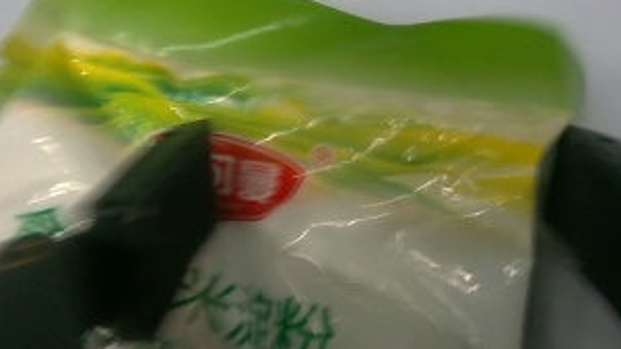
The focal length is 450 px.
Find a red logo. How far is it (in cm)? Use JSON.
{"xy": [258, 178], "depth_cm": 8.4}
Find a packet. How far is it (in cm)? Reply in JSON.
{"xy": [388, 124], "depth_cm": 8.5}
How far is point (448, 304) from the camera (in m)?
0.071
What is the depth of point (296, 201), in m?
0.082
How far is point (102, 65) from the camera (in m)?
0.098
